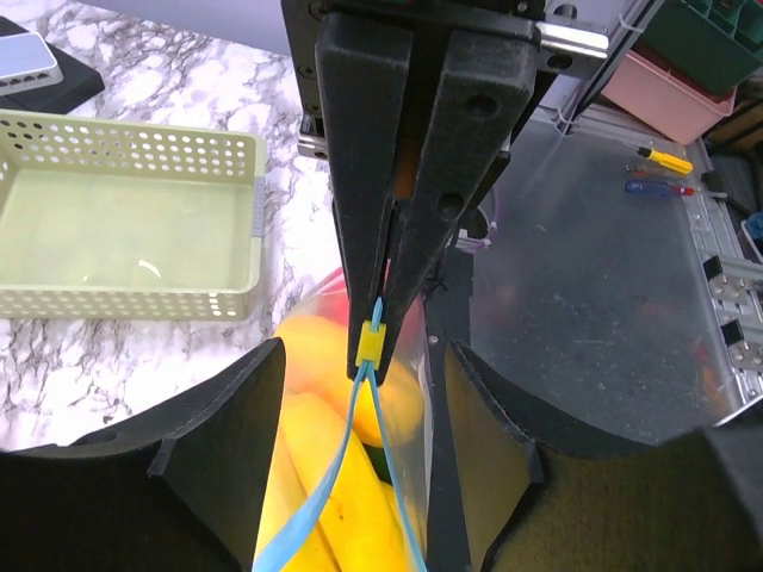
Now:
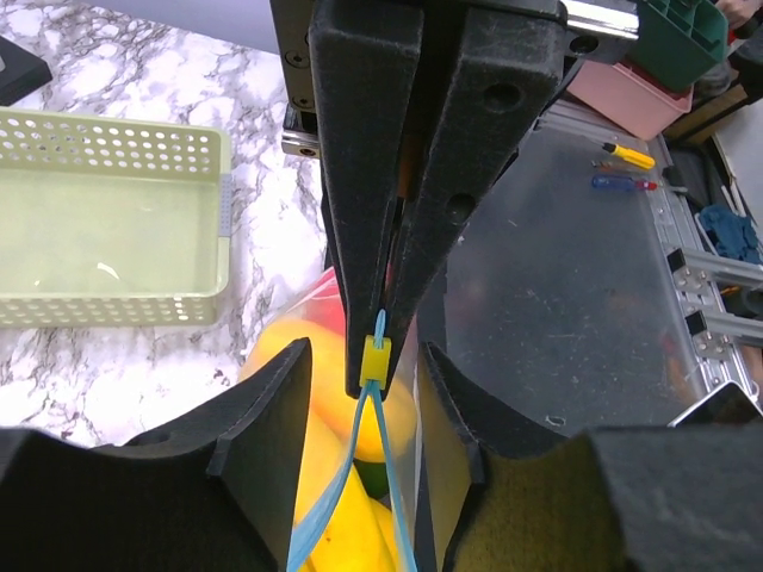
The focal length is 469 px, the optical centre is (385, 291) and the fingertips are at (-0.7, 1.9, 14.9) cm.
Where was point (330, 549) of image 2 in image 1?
[343, 527]
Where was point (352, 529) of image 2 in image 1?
[362, 508]
